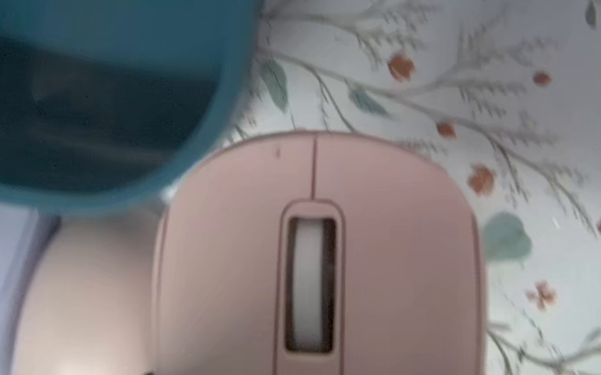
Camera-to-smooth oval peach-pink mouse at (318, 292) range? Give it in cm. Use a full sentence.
Relative to the camera, the smooth oval peach-pink mouse at (318, 292) sits at a depth of 9.0 cm.
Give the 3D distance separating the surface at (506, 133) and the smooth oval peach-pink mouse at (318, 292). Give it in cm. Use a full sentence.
The smooth oval peach-pink mouse at (318, 292) lies at a distance from the surface at (506, 133) of about 14.2 cm.
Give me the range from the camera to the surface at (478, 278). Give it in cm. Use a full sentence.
In this image, the depth of the surface at (478, 278) is roughly 9.3 cm.
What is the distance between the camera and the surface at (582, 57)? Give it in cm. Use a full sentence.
The surface at (582, 57) sits 19.3 cm from the camera.
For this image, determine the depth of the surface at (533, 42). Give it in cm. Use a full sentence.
The z-distance from the camera to the surface at (533, 42) is 19.5 cm.
